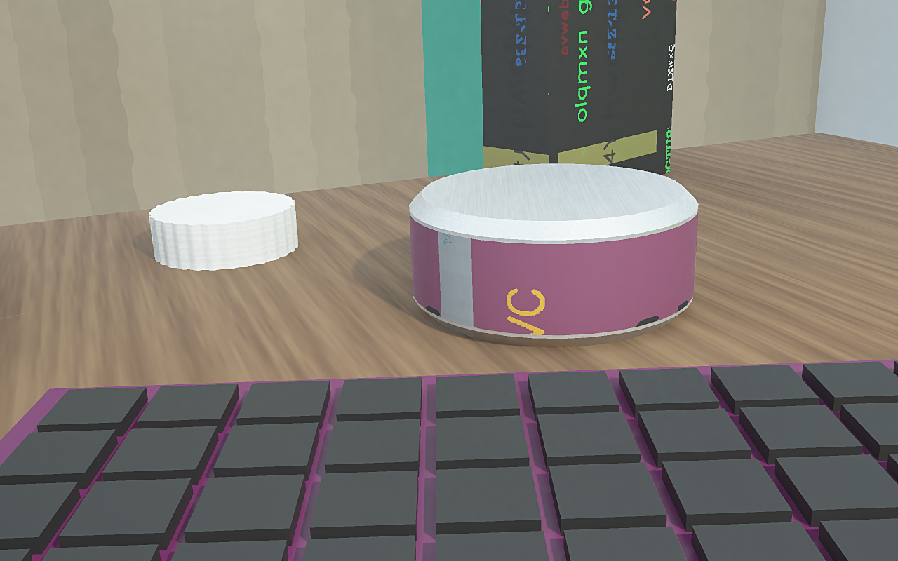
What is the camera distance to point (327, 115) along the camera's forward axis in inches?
138.86

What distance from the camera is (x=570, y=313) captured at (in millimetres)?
240

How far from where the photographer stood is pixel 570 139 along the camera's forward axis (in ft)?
1.303

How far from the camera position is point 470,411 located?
0.575 ft

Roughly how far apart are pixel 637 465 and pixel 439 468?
3.3cm

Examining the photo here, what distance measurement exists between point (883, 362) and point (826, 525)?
7.5 centimetres

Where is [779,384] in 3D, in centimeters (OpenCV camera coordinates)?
(6.5, 2.1, 18.1)

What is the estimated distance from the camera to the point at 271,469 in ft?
0.516

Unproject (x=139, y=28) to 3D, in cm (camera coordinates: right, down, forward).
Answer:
(-110.2, -89.7, 327.2)

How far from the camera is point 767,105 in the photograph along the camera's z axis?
13.067 ft

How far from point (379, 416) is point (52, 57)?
3448 mm

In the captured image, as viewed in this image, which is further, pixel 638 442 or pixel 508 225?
pixel 508 225

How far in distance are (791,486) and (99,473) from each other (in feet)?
0.386

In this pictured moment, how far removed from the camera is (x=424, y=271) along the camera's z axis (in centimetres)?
26.1

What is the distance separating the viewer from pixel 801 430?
0.535 ft

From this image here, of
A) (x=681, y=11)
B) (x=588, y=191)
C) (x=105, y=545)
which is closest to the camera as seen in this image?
(x=105, y=545)

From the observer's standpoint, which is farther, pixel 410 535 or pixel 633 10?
pixel 633 10

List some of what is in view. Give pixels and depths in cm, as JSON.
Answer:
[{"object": "can", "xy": [553, 253], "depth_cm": 23.6}]
